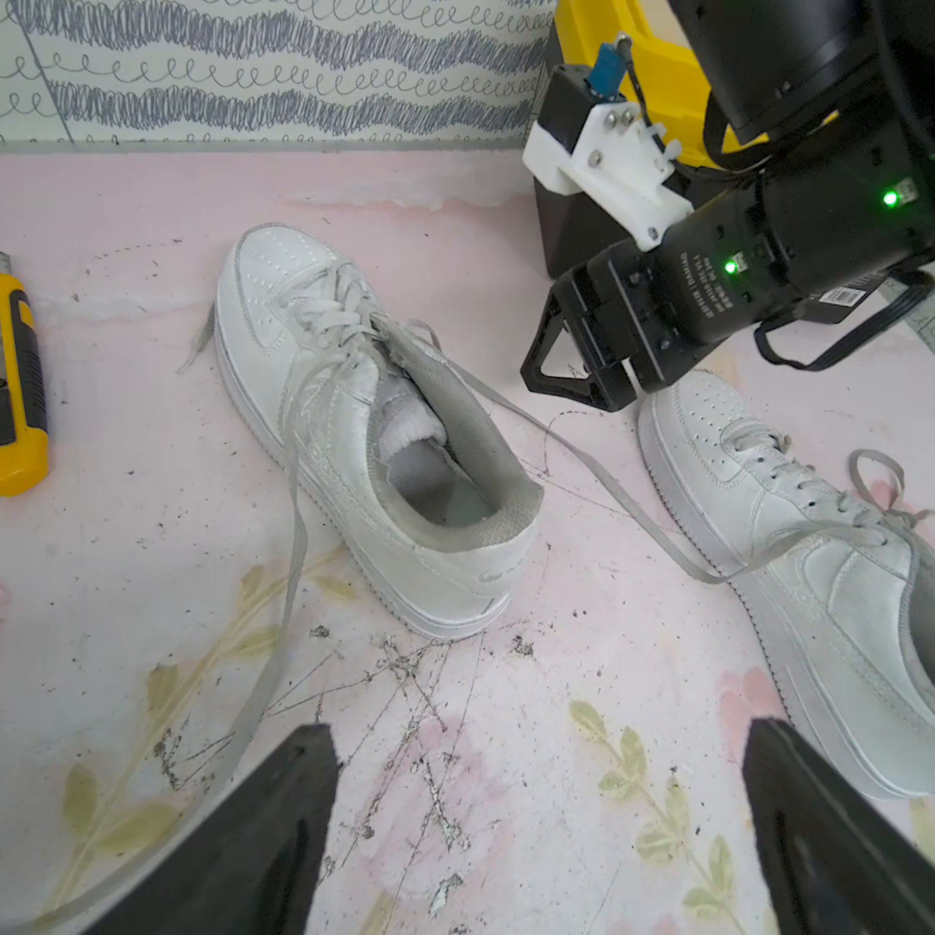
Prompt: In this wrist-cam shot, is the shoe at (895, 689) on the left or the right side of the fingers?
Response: right

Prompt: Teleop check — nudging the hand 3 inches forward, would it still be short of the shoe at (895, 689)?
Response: Yes

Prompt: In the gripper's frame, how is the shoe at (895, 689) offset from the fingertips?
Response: Right: 7.0 inches, then down: 5.1 inches, then forward: 4.8 inches

